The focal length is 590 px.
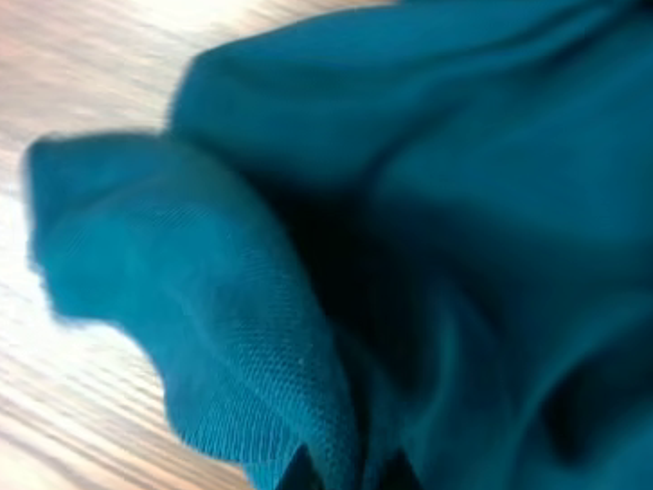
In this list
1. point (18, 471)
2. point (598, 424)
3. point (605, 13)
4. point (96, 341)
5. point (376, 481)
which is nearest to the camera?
point (376, 481)

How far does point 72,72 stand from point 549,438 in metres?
0.24

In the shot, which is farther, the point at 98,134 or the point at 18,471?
the point at 18,471

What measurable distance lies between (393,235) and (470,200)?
1.31 inches

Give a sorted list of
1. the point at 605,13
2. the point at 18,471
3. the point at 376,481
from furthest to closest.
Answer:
the point at 18,471 → the point at 605,13 → the point at 376,481

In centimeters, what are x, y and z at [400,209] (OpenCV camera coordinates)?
(2.9, -1.4, 23.1)

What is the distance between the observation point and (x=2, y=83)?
0.799 feet

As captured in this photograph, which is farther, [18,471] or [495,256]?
[18,471]

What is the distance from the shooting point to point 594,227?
8.62 inches

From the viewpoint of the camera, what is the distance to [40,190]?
0.25 metres

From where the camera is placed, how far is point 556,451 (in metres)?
0.23

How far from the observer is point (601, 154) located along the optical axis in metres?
0.21

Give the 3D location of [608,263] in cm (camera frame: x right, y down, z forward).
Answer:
(11.0, 0.7, 22.2)

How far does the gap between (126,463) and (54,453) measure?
4.0cm

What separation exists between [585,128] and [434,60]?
0.198 feet

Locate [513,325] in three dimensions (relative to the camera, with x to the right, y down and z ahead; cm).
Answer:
(7.5, 3.2, 23.0)

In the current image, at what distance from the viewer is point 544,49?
0.660 feet

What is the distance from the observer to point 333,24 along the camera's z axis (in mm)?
210

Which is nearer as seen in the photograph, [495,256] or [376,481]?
[376,481]

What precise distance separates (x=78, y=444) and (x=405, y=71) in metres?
0.24

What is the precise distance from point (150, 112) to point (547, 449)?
8.19 inches

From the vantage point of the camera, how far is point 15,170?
255 millimetres

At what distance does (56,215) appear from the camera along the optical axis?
24.8cm
